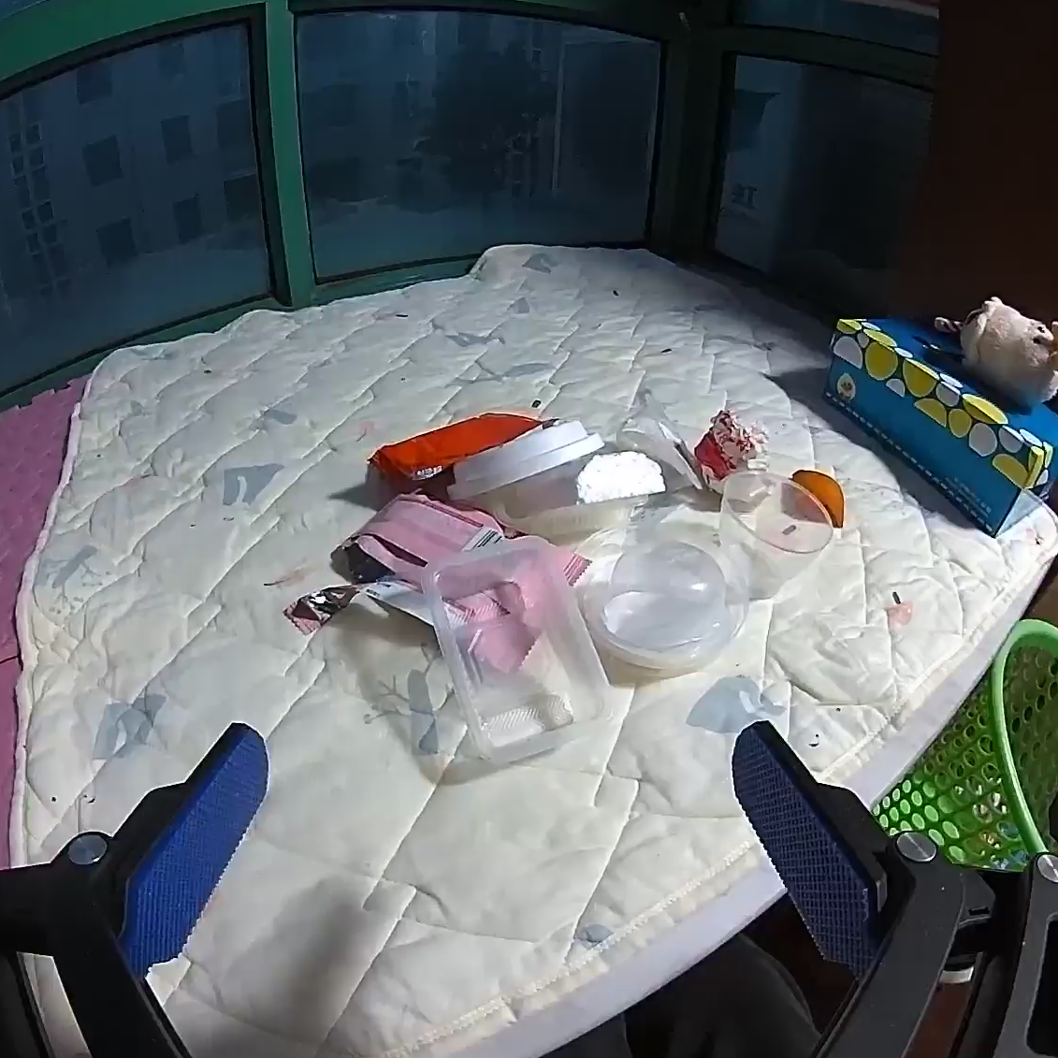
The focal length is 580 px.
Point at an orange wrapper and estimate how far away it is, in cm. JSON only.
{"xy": [445, 445], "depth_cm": 32.9}
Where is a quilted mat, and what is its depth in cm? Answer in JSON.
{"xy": [328, 380], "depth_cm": 48.4}
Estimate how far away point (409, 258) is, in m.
0.713
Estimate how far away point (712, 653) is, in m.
0.269
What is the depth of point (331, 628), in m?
0.286
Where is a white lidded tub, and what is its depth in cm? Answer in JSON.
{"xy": [553, 483], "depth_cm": 28.7}
